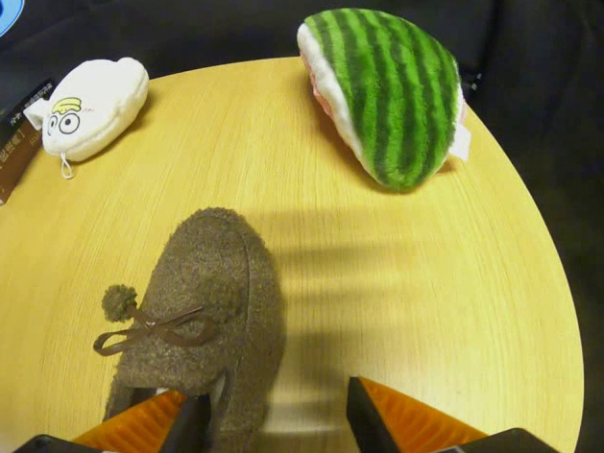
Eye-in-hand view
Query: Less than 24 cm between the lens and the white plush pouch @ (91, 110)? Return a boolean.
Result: False
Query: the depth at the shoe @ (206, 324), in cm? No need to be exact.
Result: Looks like 14 cm.
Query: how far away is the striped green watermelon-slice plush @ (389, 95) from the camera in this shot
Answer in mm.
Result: Somewhere near 246 mm.
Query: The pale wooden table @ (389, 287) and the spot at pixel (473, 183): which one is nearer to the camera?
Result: The pale wooden table @ (389, 287) is closer to the camera.
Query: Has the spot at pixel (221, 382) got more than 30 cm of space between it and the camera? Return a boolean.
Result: False
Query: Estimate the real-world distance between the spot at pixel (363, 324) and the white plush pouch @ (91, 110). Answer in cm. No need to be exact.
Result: Best guess: 42 cm.
